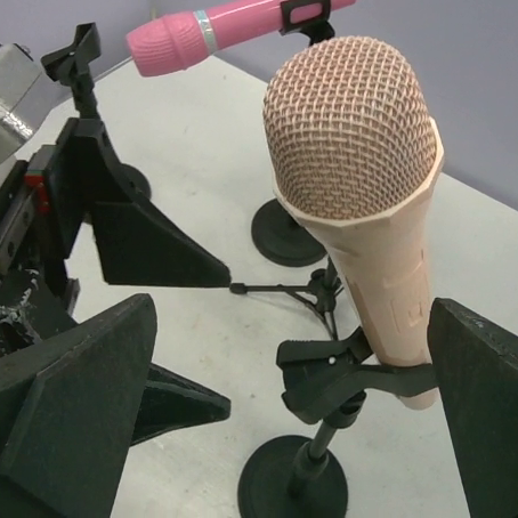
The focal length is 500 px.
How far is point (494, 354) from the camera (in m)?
0.099
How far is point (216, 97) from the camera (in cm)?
85.0
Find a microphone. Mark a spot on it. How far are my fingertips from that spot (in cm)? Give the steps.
Where the fingertips would meet: pixel (290, 304), depth ≈ 14.9 cm
Microphone: pixel (349, 124), depth ≈ 11.5 cm
Ahead = object depth − fingertip depth = 11.5 − 14.9 = -3.4 cm
Right of the fingertips ≈ 1.4 cm
Down from the fingertips ≈ -4.6 cm
Distance = √(ahead² + right² + down²) = √((-3.4)² + 1.4² + (-4.6)²) = 5.9 cm
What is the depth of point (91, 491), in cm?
10.4
